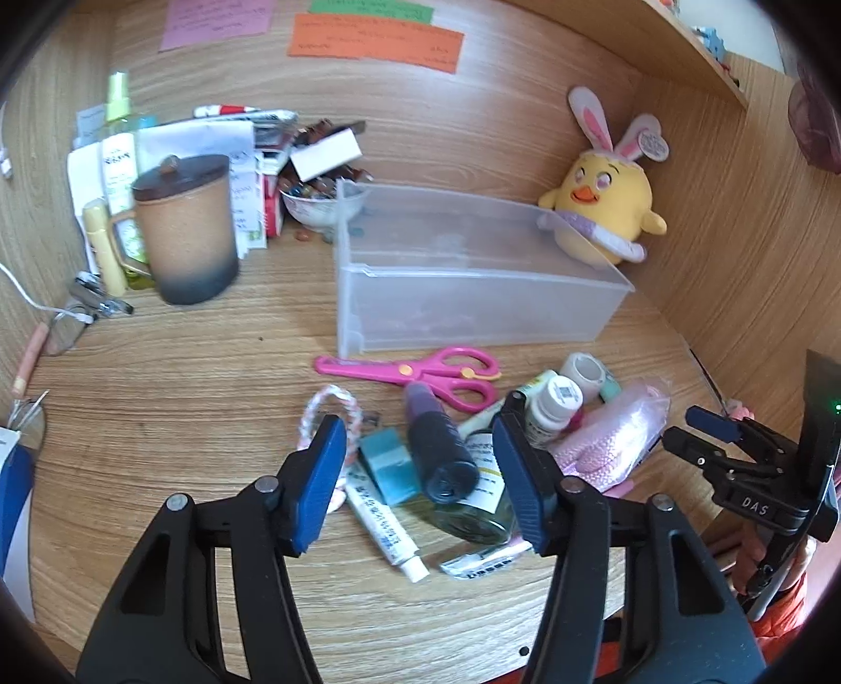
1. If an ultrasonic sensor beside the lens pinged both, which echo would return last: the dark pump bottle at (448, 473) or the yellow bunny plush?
the yellow bunny plush
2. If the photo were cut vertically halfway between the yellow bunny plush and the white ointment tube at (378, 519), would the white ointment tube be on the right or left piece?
left
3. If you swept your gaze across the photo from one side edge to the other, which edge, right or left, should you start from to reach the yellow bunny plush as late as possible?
left
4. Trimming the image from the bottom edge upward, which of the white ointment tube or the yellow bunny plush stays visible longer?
the yellow bunny plush
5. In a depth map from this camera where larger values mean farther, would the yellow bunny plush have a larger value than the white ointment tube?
yes
